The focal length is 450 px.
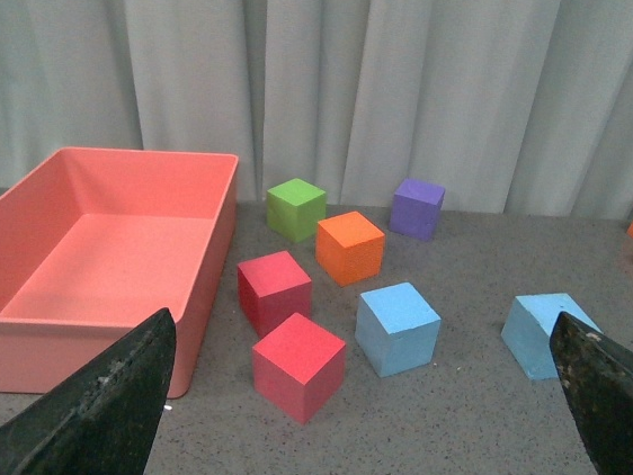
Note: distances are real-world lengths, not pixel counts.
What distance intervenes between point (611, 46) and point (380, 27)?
12.06 inches

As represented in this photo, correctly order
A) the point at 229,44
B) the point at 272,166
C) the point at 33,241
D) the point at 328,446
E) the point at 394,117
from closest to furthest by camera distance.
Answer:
the point at 328,446 < the point at 33,241 < the point at 229,44 < the point at 394,117 < the point at 272,166

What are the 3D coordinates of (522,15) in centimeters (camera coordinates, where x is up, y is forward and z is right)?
(27.9, 56.2, 25.8)

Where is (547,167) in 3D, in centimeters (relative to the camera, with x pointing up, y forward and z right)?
(10.9, 69.1, 35.8)

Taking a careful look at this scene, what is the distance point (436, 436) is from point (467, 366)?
0.10m

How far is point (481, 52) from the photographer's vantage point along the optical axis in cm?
59.5

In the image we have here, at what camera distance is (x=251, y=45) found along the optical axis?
2.003ft

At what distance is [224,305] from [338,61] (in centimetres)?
36.2

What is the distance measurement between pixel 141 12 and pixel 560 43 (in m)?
0.56

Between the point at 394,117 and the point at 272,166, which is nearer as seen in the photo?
the point at 394,117

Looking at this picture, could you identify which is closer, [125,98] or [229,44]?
[229,44]

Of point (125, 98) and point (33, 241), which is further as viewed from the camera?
point (125, 98)

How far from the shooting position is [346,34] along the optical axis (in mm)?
599

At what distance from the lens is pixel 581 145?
25.83 inches

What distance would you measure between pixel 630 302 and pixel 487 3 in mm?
416

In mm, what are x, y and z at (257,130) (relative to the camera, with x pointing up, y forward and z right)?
(160, 672, -88)

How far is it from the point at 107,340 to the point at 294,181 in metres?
0.37

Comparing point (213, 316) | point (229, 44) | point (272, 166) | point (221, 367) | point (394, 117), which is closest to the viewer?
point (221, 367)

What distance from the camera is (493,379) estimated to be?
438 millimetres

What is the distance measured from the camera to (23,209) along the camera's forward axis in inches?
20.41

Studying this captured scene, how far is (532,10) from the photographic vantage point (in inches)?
21.96

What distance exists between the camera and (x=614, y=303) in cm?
55.2

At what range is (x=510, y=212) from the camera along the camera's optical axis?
74.5cm
